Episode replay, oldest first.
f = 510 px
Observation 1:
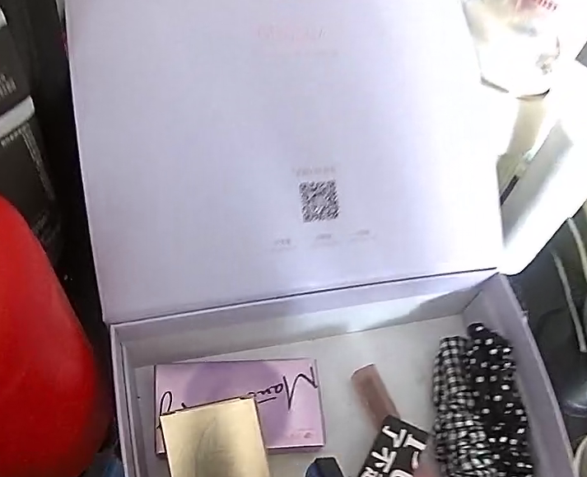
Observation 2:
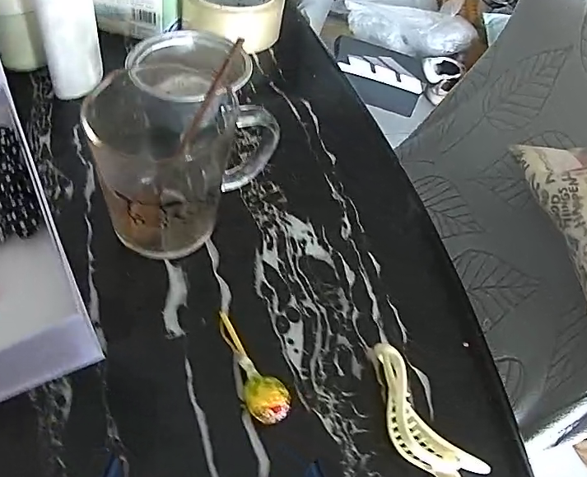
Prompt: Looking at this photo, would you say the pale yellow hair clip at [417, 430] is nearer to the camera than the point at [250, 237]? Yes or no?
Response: yes

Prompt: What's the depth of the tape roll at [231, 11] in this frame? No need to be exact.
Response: 18 in

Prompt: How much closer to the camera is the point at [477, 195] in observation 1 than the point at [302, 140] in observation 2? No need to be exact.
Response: 6 in

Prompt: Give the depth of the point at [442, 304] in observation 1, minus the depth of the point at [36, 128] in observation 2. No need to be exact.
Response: -4 in

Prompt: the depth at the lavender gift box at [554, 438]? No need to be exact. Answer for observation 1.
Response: 9 in

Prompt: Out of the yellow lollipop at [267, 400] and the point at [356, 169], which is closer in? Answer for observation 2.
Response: the yellow lollipop at [267, 400]

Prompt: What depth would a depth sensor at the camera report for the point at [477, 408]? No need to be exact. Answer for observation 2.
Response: 13 in

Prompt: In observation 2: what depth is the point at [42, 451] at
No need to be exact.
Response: 10 in

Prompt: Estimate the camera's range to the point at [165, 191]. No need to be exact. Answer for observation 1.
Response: 9 in

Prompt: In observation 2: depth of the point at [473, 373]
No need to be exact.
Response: 13 in

